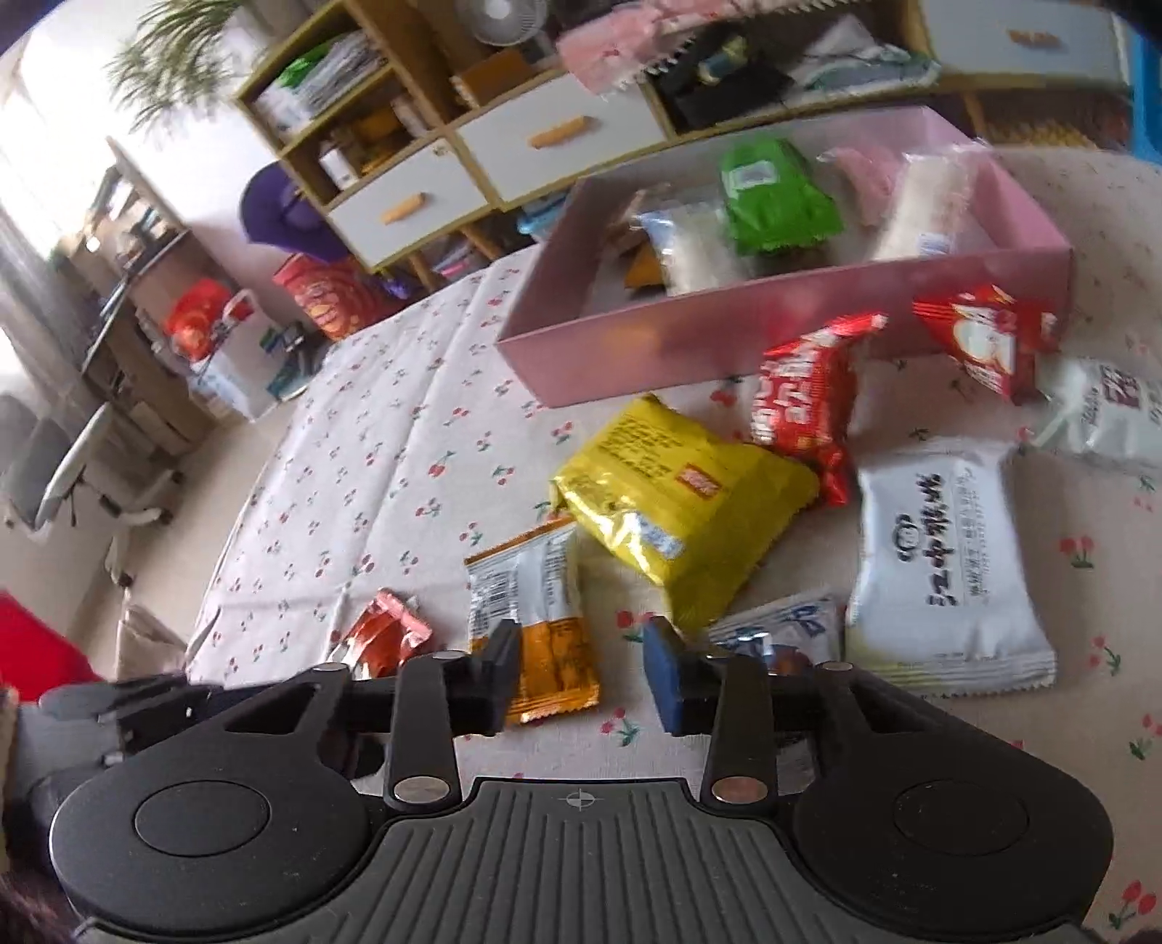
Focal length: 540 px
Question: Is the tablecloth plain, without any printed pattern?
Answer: No, the tablecloth is printed with small red cherries and green leaves.

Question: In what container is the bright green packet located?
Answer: In the pink box

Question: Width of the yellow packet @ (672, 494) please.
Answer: 5.4cm

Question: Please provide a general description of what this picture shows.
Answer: A gripper is positioned over a table with a cherry-patterned cloth, on which several wrapped snack packets lie in front of an open box, with shelves and drawers in the background.

